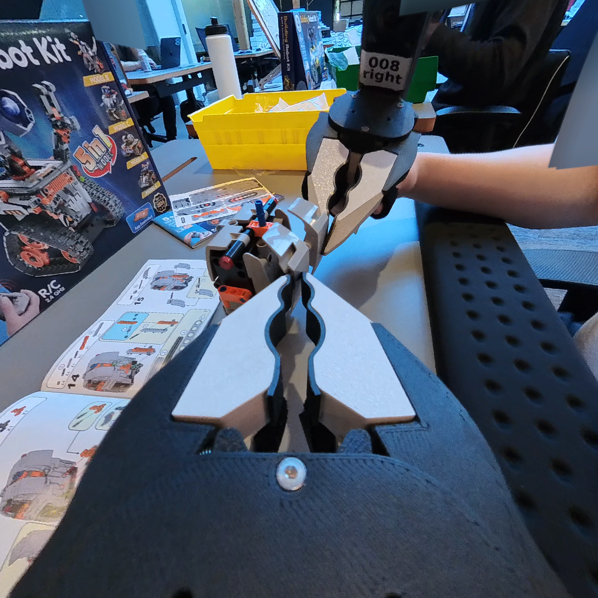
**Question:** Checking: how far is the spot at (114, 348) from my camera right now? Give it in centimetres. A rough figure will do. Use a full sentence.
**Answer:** The depth of the spot at (114, 348) is 23 cm.

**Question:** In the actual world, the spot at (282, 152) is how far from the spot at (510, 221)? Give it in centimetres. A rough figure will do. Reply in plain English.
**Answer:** Straight-line distance, the spot at (282, 152) to the spot at (510, 221): 40 cm.

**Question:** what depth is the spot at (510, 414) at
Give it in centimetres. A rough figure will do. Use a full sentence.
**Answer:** Measured from the camera, the spot at (510, 414) is 16 cm away.

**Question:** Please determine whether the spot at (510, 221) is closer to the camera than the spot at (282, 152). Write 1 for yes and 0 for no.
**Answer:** 1

